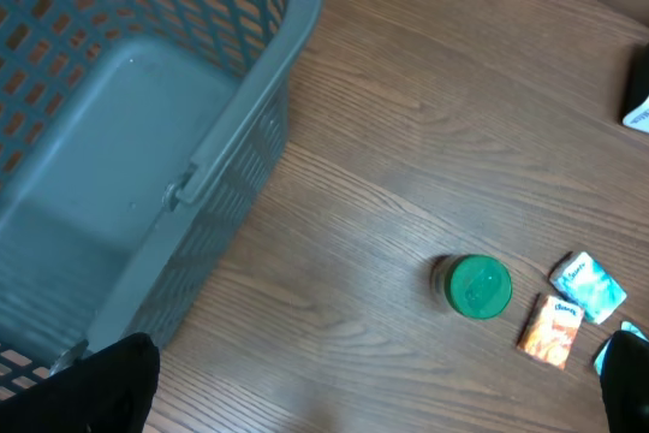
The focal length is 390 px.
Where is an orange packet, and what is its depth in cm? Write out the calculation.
Pixel: (549, 336)
Edges: (539, 360), (562, 301)
Size in the image = √((562 - 539)² + (360 - 301)²) = 63 px
Physical size ≈ 7.4 cm
Distance from the camera = focal length · physical size / size in the image = 390 · 7.4 / 63 = 45.8 cm
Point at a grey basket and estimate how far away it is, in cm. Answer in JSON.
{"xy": [135, 122], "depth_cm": 46.8}
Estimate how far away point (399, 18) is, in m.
0.512
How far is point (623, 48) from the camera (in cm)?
53.3
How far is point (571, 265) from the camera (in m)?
0.469
